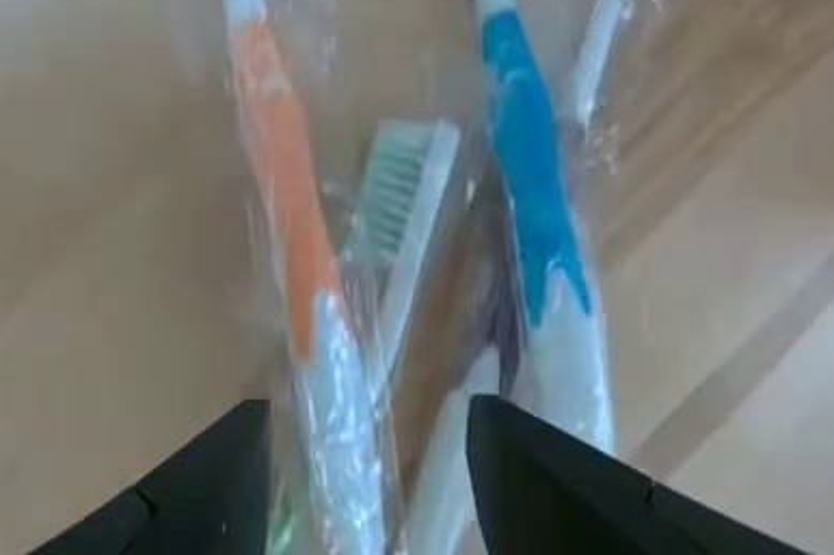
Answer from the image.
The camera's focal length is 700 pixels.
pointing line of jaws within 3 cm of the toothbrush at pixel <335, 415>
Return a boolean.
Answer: true
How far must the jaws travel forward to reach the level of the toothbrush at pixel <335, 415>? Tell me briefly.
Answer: 3.2 cm along the approach axis.
